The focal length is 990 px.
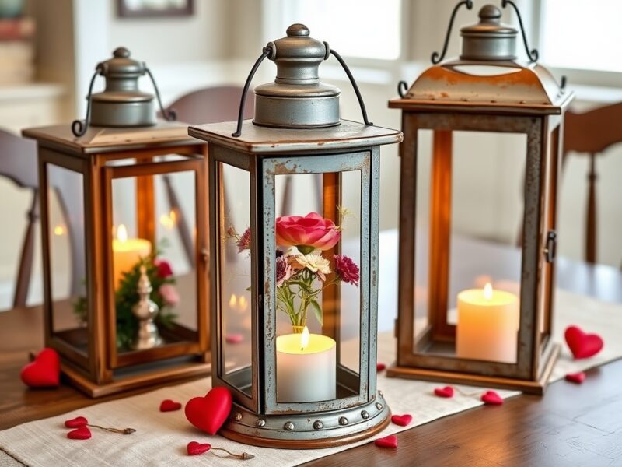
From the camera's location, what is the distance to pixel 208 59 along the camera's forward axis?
4.22 meters

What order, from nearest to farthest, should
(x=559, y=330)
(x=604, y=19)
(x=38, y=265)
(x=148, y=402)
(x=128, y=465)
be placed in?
(x=128, y=465), (x=148, y=402), (x=559, y=330), (x=604, y=19), (x=38, y=265)

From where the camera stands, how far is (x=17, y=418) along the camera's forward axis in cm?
131

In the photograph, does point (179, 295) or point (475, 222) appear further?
point (475, 222)

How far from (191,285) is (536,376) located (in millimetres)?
698

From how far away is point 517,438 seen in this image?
4.08 feet

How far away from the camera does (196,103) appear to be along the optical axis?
238 cm

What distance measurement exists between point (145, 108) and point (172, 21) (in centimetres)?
274

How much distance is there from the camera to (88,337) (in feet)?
4.63

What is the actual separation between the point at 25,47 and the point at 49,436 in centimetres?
285

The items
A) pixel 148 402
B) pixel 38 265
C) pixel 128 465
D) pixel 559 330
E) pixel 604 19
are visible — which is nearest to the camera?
pixel 128 465

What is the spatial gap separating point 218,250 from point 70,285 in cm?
78

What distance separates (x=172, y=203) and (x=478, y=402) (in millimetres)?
652

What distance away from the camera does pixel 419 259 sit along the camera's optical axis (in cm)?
155

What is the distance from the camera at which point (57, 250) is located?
1.56 meters

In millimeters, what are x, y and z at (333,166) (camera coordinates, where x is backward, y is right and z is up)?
(-1155, 26, 78)

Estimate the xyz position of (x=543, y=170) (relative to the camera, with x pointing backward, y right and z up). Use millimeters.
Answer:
(-1369, 321, 87)

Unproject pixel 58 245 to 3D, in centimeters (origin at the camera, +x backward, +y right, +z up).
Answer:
(-156, -40, -2)

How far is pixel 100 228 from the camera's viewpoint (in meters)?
1.38

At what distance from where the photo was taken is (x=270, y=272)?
1.17 m

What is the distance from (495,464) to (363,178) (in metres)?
0.37

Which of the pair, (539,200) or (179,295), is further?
(179,295)

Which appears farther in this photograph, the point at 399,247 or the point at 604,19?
the point at 604,19
